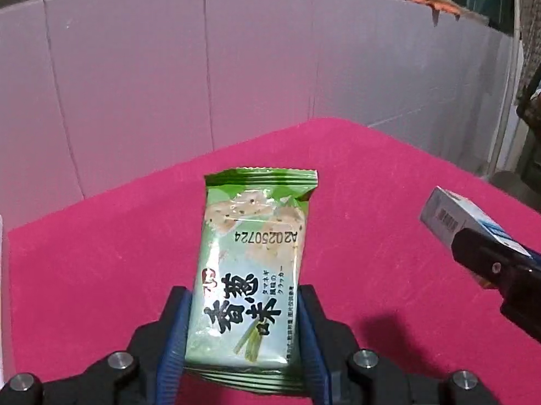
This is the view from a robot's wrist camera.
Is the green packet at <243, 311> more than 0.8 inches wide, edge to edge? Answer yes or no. Yes.
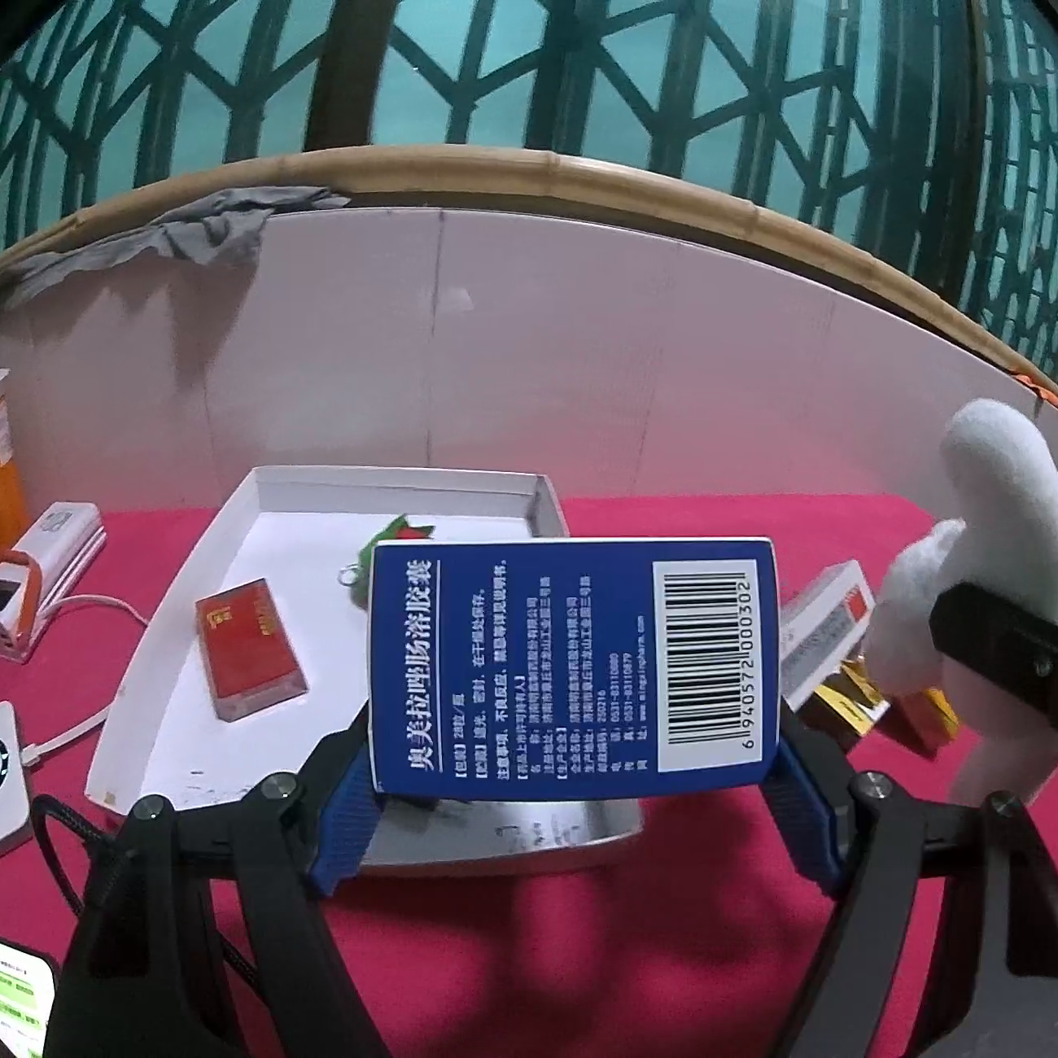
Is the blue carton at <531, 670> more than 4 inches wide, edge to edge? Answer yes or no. No.
